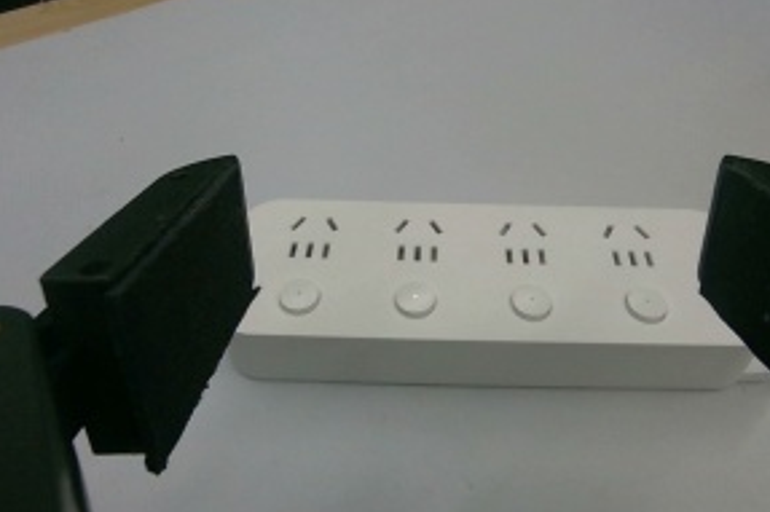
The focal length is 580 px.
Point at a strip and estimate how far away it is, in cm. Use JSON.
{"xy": [478, 293], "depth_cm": 21.4}
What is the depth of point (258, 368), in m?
0.213
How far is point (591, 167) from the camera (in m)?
0.311
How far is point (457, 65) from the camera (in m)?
0.383
